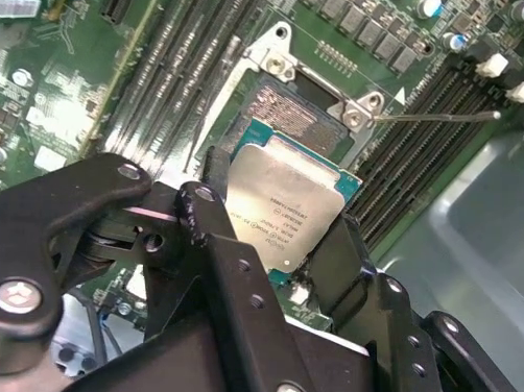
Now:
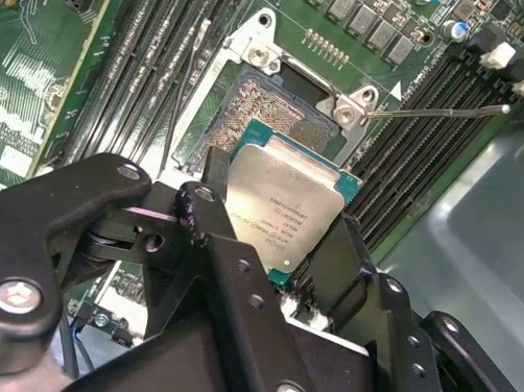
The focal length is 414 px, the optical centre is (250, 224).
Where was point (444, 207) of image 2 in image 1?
[443, 203]
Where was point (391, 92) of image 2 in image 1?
[396, 97]
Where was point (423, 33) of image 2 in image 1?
[424, 44]
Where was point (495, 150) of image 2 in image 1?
[490, 151]
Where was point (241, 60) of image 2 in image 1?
[259, 69]
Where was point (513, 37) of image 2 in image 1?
[506, 47]
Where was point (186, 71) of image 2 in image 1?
[209, 79]
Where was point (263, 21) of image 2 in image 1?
[279, 33]
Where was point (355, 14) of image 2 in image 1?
[363, 27]
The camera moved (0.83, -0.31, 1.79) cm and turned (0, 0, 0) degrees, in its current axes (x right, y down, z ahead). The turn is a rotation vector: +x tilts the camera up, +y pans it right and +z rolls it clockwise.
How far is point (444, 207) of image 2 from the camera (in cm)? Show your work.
In image 1: (443, 203)
Lens distortion: small
With the camera's turn undone = (443, 203) rotated by (0, 0, 0) degrees = (443, 203)
Parallax in y = 203 - 207 = -4 px, too small to triangulate
Depth: about 20.9 cm
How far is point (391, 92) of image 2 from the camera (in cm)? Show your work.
In image 1: (396, 97)
Lens distortion: small
With the camera's turn undone = (396, 97) rotated by (0, 0, 0) degrees = (396, 97)
Parallax in x = 396 - 391 = 5 px, too small to triangulate
Depth: about 18.7 cm
